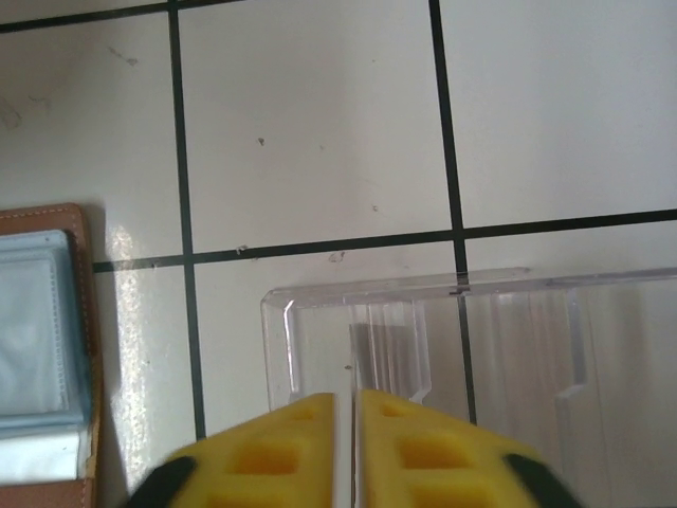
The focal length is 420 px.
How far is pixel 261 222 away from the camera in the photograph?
0.156 metres

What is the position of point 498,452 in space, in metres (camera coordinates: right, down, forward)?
(0.024, 0.029, 0.063)

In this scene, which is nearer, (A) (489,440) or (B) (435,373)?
(A) (489,440)

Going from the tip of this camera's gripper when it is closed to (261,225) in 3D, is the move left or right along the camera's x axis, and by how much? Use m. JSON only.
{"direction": "left", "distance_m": 0.030}

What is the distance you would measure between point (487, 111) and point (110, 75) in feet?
0.477

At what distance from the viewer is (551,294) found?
0.145m

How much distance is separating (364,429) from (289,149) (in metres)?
0.112

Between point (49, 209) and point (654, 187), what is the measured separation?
0.736 ft

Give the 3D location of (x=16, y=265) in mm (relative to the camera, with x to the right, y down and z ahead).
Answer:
(-119, 2, 152)

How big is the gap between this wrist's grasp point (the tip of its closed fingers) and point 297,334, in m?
0.061

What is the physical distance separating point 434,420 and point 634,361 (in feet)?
0.360

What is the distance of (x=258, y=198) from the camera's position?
0.156m

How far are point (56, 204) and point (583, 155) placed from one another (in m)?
0.198

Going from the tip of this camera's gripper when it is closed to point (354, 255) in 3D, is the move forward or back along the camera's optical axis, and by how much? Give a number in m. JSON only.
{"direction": "forward", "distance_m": 0.059}

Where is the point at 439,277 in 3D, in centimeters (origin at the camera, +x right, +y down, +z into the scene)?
(3.6, 0.7, 14.9)

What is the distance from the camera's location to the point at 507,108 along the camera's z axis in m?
0.150

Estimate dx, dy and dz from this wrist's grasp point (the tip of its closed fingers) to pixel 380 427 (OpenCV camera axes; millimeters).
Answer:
(5, -5, -21)

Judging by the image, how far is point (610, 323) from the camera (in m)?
0.144

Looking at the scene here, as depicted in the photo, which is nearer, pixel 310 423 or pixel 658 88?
pixel 310 423

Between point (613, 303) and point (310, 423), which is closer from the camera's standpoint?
point (310, 423)

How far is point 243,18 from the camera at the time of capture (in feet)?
0.524

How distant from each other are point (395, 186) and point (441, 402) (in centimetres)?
7.8

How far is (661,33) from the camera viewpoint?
14.7cm

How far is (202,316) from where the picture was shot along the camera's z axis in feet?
0.511

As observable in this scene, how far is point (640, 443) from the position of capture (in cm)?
14.1
